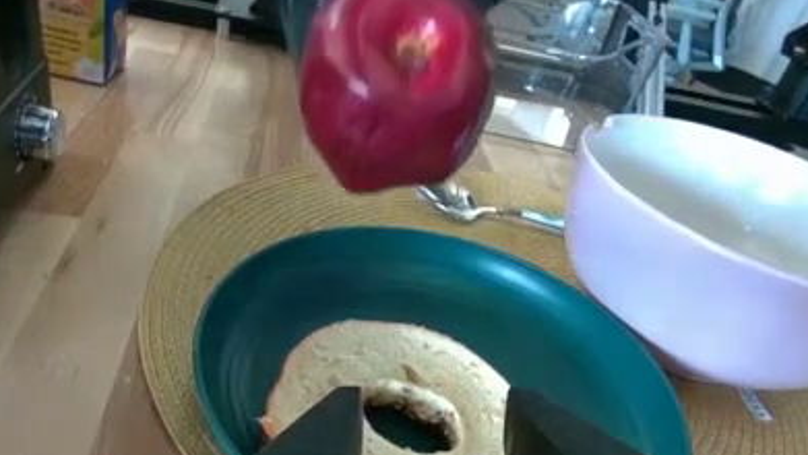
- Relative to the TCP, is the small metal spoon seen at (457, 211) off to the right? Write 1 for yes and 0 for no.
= 1
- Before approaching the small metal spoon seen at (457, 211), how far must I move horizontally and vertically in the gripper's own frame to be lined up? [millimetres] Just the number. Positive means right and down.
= [37, 39]
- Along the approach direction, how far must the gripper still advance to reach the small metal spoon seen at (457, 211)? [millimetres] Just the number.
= 335
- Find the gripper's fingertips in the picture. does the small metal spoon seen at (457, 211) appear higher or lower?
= higher
